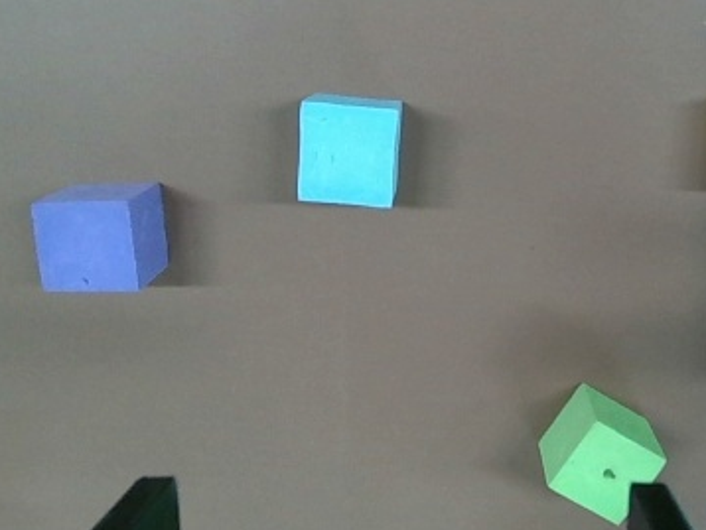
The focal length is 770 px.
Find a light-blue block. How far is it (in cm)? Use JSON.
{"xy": [348, 134], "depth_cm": 46.8}
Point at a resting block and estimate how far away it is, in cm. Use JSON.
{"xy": [598, 446], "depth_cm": 51.9}
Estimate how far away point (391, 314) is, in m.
0.557
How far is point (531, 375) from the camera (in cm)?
56.9
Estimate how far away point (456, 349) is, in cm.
56.3
